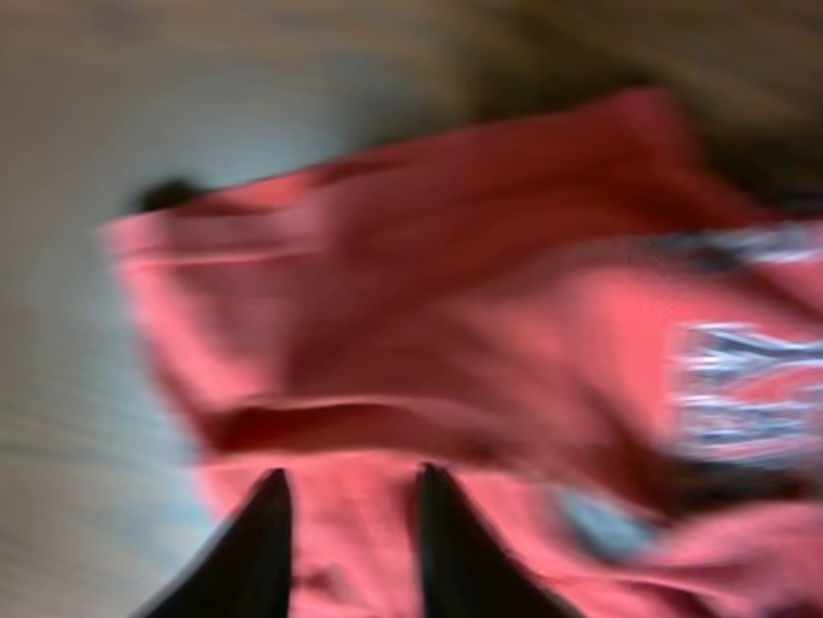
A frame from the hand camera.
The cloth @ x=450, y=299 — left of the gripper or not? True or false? false
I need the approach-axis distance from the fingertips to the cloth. 10.3 centimeters
